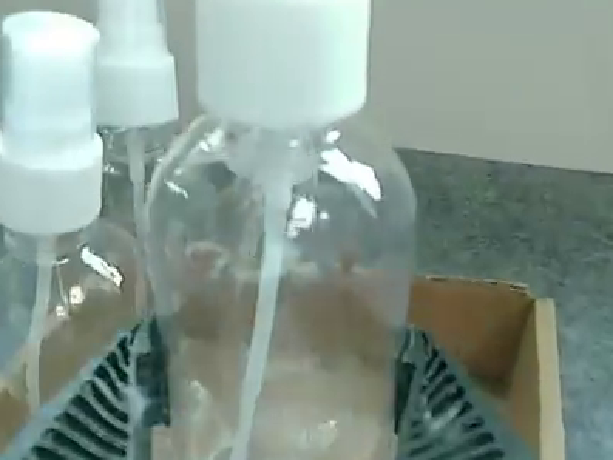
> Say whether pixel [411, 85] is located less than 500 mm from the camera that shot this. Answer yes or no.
Yes
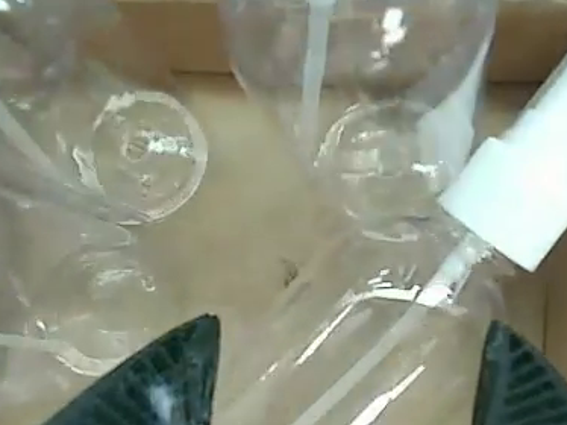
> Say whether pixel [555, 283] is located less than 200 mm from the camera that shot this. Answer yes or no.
Yes
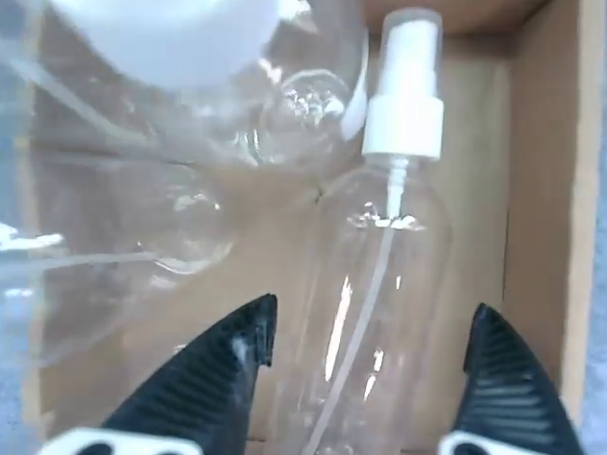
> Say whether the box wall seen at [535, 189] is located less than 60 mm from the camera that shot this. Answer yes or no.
No
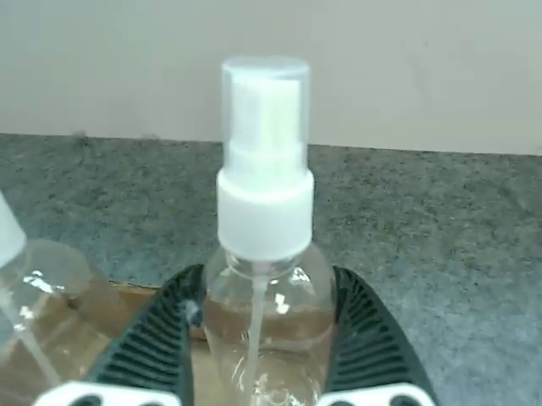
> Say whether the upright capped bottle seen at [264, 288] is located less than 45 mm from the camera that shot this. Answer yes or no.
No
